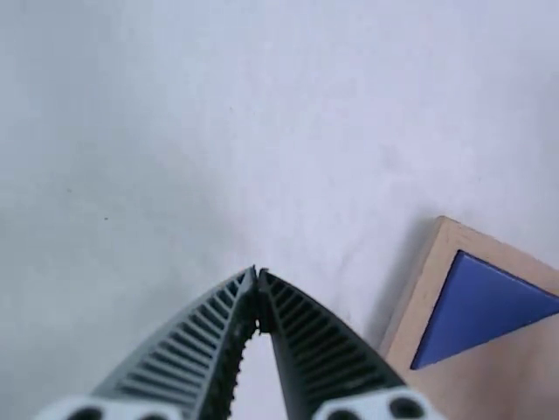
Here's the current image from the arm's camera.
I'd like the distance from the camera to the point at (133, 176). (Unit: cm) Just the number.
15.5
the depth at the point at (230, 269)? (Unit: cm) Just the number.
15.2
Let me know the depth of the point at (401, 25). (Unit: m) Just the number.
0.157
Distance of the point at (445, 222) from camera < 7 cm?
no
